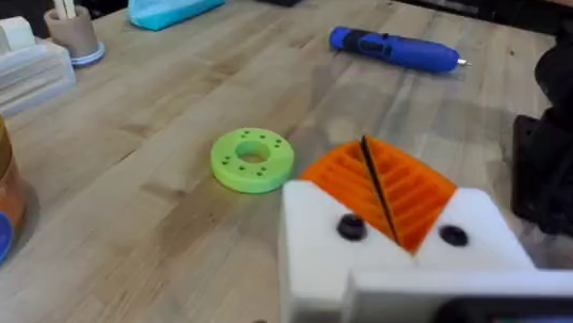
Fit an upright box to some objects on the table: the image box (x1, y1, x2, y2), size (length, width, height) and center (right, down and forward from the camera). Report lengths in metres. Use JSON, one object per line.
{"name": "green plastic ring", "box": [211, 128, 294, 193], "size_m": [0.084, 0.078, 0.020], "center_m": [-0.036, 0.001, 0.411]}

